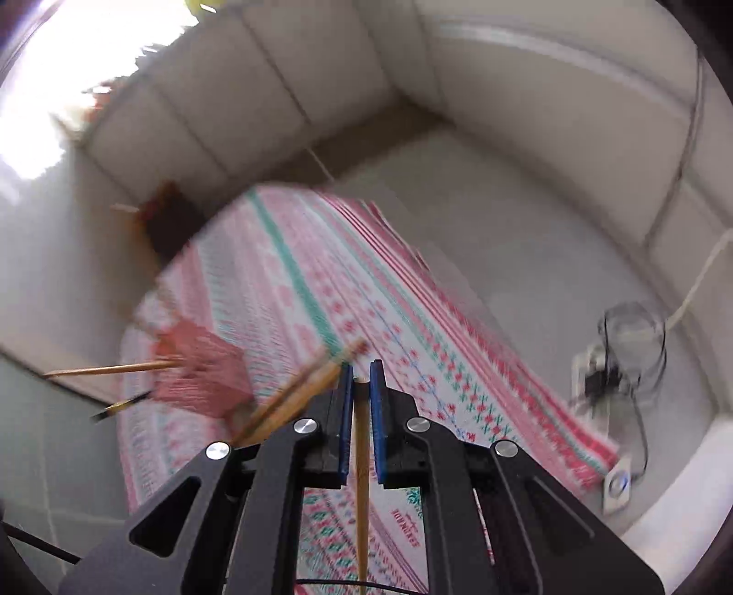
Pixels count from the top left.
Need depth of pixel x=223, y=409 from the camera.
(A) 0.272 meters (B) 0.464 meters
A

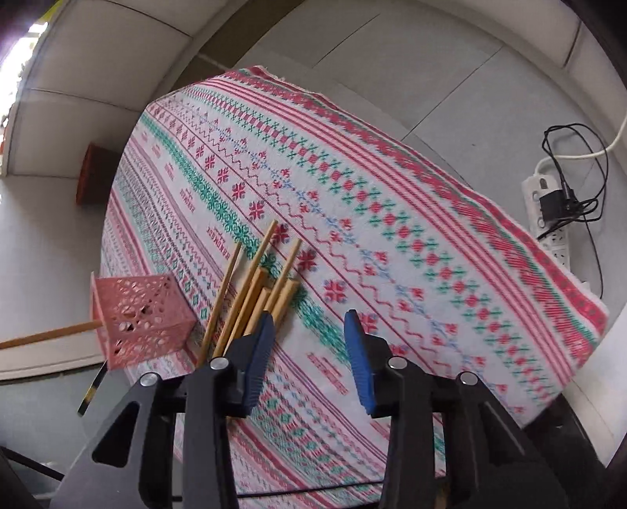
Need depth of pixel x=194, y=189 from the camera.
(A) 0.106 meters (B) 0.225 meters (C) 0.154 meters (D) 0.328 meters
B

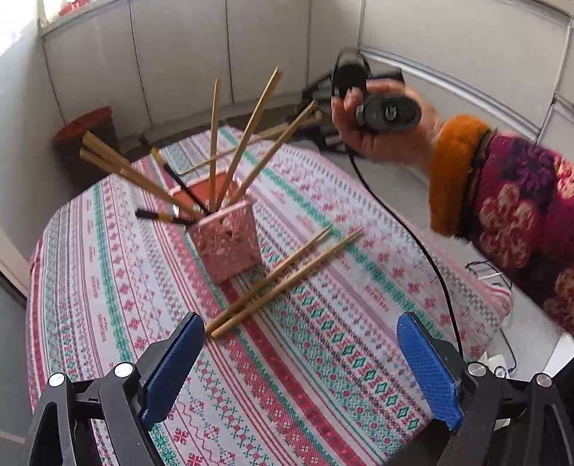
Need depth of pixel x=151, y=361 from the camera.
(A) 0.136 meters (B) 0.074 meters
B

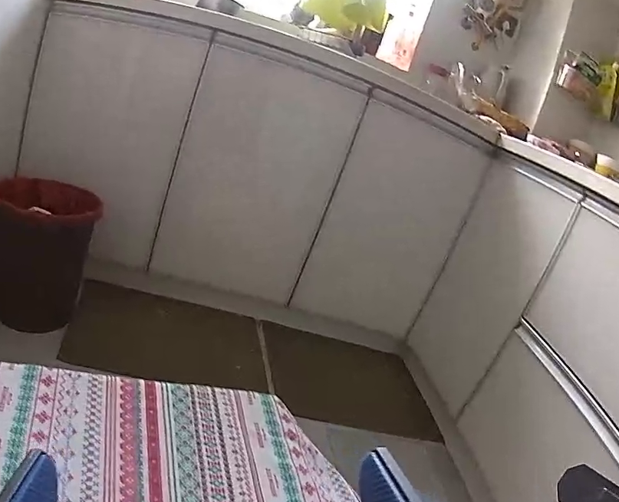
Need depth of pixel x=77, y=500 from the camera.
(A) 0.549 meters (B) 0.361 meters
B

